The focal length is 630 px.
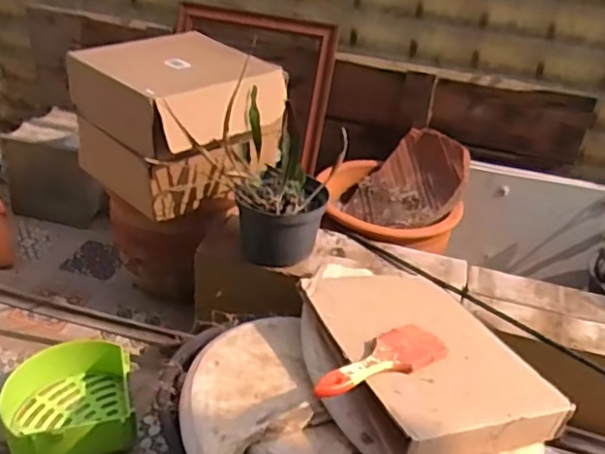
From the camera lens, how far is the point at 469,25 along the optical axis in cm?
117.8

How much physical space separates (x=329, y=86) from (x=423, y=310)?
1.823ft

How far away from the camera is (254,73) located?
1.03 meters

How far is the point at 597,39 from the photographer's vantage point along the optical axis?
3.695 ft

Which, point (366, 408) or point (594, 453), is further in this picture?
point (594, 453)

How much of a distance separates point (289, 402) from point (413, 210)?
0.53m

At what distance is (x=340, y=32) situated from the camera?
4.137ft

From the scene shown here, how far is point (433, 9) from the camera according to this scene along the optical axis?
1181 mm

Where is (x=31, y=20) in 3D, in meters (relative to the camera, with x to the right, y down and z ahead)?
(-0.602, -0.458, 1.396)

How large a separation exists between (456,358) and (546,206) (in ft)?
1.81

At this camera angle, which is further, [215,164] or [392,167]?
[392,167]

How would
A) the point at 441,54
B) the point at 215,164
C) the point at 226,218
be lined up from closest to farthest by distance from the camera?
the point at 215,164 < the point at 226,218 < the point at 441,54

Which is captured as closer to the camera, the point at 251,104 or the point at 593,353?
the point at 593,353

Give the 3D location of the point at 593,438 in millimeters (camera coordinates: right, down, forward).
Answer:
(436, 317, 941)

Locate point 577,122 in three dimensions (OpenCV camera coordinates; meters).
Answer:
(0.518, -0.196, 1.183)

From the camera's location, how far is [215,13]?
1276mm

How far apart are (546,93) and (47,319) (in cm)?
99.5

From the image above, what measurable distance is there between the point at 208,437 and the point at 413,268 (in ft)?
1.45

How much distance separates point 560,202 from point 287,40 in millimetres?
627

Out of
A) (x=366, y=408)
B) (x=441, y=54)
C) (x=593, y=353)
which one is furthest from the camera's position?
(x=441, y=54)

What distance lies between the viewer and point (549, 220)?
3.998 ft

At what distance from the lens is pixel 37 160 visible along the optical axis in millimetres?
1303

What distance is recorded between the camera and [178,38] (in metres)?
1.12
